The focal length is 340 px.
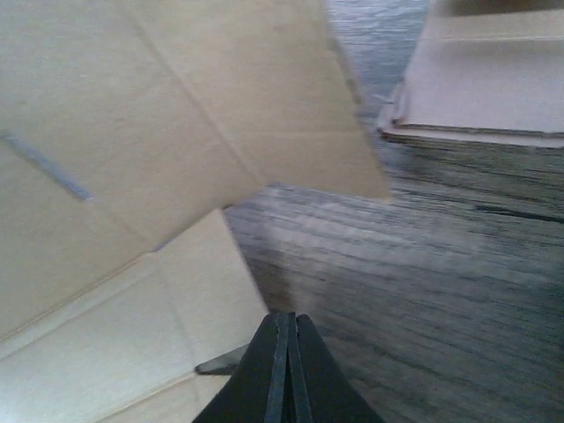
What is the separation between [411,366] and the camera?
0.331ft

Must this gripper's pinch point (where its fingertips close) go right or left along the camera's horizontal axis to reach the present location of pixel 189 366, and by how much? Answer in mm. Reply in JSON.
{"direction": "left", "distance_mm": 35}

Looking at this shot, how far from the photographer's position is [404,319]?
0.107 metres

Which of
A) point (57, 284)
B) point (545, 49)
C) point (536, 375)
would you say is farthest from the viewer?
point (57, 284)

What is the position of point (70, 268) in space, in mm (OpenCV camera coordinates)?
(-85, 23, 138)

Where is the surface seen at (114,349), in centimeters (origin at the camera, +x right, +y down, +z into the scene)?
(-6.6, 5.5, 13.5)

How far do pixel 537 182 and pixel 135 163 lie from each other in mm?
129

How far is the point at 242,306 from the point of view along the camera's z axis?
12.5 centimetres

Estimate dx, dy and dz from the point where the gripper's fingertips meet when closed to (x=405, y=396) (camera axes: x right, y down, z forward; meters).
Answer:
(0.035, 0.019, 0.003)

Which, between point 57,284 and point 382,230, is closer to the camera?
point 382,230

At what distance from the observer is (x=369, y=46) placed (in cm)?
15.6

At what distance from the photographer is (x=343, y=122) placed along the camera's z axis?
0.307 feet

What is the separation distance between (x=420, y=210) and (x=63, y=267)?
139mm

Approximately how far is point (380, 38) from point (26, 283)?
0.604 feet

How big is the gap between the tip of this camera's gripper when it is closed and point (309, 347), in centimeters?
2.4

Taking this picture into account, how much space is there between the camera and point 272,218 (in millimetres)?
141

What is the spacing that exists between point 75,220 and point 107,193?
0.018 metres

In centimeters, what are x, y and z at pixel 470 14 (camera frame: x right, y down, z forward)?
(7.3, -7.6, 13.0)

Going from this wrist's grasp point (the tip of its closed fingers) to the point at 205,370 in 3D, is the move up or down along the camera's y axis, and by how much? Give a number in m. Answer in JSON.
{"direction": "down", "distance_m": 0.022}

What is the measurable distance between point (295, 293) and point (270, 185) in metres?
0.048

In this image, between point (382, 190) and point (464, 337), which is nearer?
point (464, 337)

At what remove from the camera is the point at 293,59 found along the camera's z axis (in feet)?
0.267

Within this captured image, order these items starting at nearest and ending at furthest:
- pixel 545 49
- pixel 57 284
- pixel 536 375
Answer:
pixel 536 375
pixel 545 49
pixel 57 284

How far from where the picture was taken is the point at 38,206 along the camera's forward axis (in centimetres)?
11.6

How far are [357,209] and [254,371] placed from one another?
0.258ft

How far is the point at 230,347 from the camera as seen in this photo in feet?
0.398
